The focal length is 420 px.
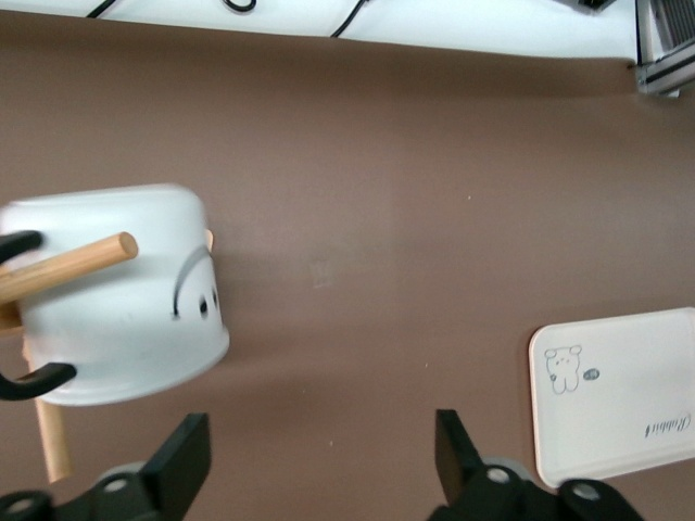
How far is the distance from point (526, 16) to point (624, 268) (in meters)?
0.383

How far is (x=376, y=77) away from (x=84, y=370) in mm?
463

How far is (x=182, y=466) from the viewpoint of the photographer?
126 millimetres

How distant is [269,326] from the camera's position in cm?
48.0

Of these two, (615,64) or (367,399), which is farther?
(615,64)

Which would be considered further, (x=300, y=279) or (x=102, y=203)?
(x=300, y=279)

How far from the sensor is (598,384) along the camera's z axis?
585 millimetres

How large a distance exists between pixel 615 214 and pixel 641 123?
0.146 m

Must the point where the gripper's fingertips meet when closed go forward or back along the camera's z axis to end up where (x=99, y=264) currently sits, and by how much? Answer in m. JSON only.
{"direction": "back", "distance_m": 0.020}

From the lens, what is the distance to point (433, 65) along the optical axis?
53.8 centimetres

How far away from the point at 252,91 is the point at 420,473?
502 millimetres

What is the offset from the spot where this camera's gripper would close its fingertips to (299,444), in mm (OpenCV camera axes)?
(-49, 145, 320)

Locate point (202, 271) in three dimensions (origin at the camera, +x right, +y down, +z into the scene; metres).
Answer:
(-0.074, 0.003, 0.211)

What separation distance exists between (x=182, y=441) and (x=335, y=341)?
0.373 meters

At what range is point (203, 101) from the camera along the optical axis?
1.537 feet

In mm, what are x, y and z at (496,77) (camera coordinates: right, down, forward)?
(195, -251, 560)

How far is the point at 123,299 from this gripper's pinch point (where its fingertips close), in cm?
10.1

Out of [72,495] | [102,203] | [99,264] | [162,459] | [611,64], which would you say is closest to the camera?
[162,459]

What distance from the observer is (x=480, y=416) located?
54.2 cm

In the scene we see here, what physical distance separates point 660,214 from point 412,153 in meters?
0.402

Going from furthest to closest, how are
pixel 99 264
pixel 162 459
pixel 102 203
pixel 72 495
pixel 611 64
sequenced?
pixel 611 64 > pixel 72 495 > pixel 102 203 > pixel 99 264 > pixel 162 459

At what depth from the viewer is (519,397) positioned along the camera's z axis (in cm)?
55.6

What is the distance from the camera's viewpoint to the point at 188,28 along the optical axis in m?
0.467

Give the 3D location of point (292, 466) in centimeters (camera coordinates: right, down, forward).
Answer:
(-6.7, 23.2, 48.2)

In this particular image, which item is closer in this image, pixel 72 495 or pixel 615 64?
pixel 72 495

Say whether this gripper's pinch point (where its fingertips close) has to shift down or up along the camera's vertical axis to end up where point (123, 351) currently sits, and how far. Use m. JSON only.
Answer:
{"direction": "up", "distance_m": 0.025}

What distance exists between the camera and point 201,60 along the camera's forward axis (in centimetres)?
46.9
